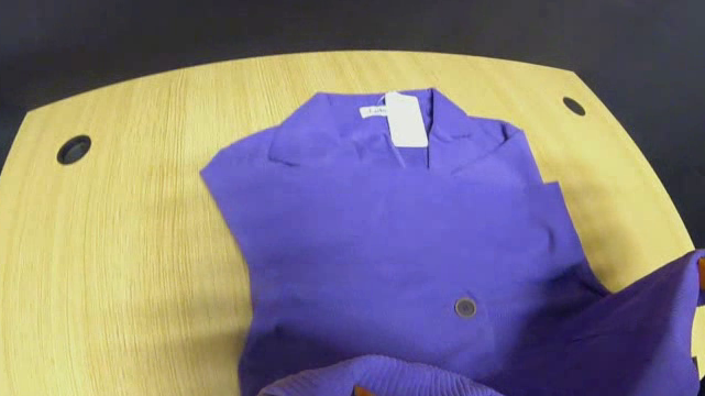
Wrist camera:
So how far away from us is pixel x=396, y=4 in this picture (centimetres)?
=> approximately 48.3 cm
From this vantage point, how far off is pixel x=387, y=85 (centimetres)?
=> approximately 52.8 cm
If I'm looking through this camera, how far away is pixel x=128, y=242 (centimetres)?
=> approximately 32.2 cm
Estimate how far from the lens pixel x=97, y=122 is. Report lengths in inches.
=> approximately 16.5 in
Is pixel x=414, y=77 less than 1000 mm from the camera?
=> yes
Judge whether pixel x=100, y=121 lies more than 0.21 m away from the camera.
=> yes
